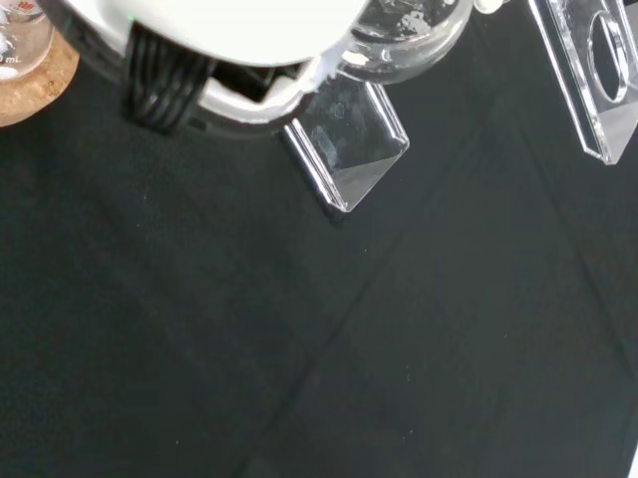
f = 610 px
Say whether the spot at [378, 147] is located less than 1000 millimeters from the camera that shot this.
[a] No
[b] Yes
b
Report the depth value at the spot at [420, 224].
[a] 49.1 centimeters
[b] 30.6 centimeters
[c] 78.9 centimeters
a
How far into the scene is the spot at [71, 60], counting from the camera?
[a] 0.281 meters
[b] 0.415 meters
a
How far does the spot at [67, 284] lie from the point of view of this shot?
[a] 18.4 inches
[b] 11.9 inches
b
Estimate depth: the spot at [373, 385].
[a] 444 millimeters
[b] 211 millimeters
a
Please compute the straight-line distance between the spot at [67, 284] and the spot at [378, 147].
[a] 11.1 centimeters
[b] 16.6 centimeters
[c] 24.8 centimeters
c
